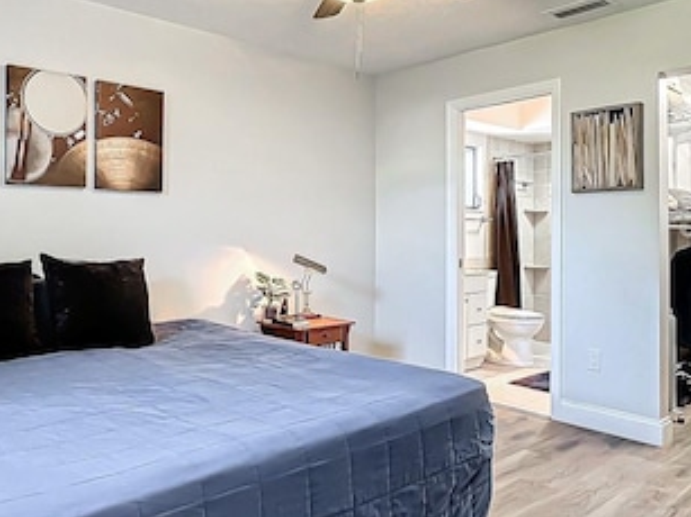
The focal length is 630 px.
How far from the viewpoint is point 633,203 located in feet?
12.1

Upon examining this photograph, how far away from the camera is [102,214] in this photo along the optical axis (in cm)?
346

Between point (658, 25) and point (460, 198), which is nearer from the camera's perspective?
point (658, 25)

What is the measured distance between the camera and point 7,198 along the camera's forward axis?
3102mm

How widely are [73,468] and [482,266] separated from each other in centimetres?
539

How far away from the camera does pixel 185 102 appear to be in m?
3.81

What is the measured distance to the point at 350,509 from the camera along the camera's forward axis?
1777 mm

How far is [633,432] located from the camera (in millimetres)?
3732

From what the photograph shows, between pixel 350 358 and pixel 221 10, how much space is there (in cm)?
212

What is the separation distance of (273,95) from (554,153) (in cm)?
190

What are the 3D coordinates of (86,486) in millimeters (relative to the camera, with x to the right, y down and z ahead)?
(-572, 499, 1355)

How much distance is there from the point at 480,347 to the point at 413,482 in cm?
386

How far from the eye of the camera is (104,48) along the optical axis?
342 centimetres

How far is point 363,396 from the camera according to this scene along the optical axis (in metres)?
2.09

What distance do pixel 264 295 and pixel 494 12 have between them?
7.28 feet

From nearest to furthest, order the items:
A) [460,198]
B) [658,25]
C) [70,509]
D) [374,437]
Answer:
[70,509], [374,437], [658,25], [460,198]

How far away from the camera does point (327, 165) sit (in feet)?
15.5

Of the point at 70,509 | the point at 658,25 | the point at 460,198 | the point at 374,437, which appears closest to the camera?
the point at 70,509

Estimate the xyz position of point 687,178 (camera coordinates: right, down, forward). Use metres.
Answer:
(2.93, -0.71, 5.64)

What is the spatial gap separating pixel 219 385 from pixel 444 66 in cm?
320

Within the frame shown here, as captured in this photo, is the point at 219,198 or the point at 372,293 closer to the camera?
the point at 219,198

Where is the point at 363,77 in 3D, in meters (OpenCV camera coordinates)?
(0.13, -1.46, 4.99)
